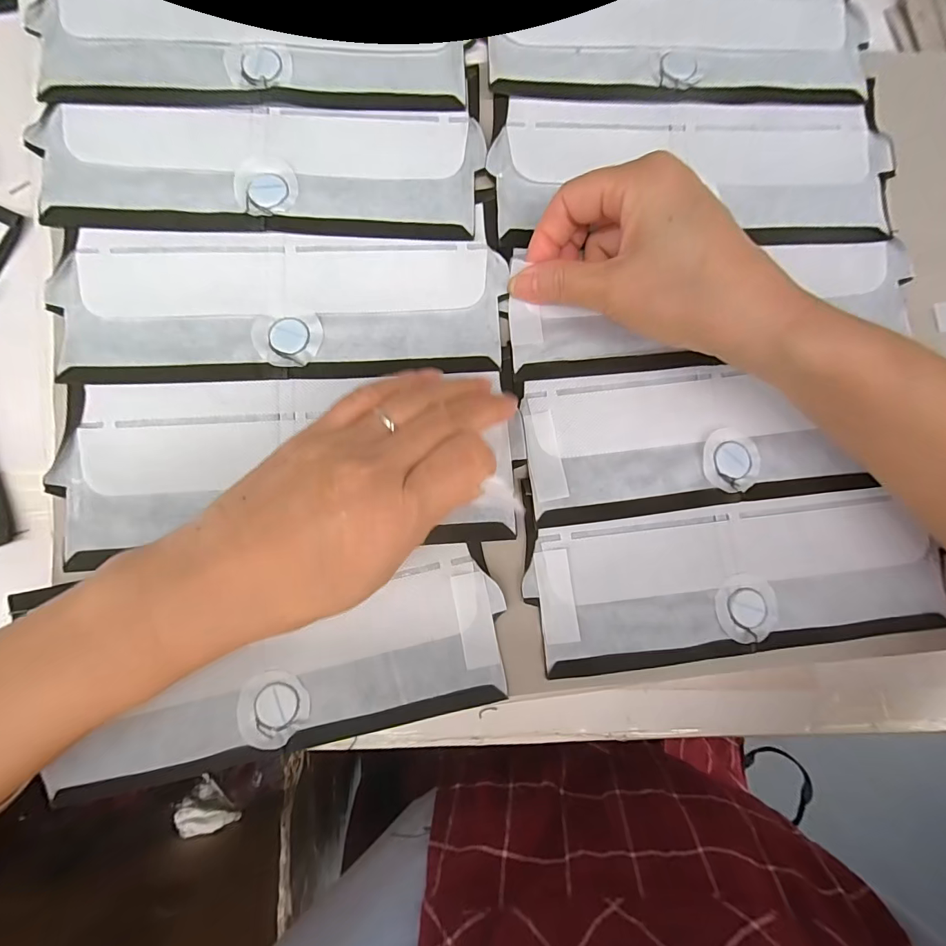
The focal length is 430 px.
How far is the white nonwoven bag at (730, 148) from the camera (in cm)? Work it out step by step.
Edges: (485, 169), (893, 161)
Actual span ≈ 24.3 cm
Span in the image = √((893 - 485)² + (169 - 161)²) = 408 px
Depth = focal length × actual span / span in the image = 430 × 24.3 / 408 = 25.6 cm
